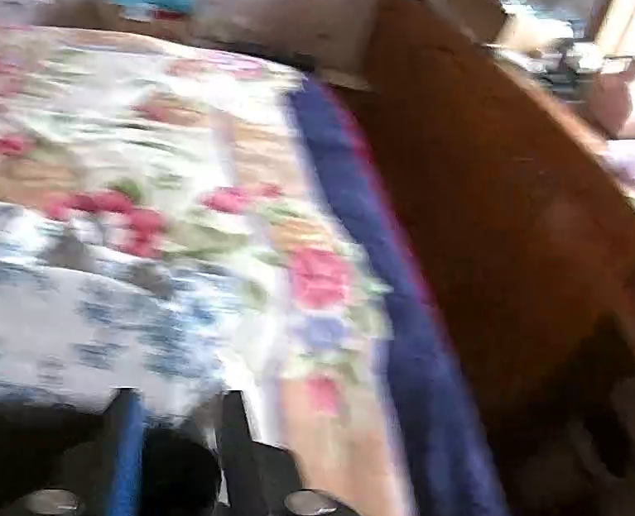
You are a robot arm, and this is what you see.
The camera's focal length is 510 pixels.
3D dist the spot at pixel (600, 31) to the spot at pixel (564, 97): 0.30 m
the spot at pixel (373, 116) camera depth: 2.09 m
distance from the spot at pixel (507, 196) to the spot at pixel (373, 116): 0.79 m
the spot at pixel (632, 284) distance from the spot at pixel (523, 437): 0.50 m
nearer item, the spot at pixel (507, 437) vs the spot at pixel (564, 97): the spot at pixel (507, 437)
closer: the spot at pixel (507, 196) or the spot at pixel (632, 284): the spot at pixel (632, 284)
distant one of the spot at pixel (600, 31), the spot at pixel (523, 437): the spot at pixel (600, 31)
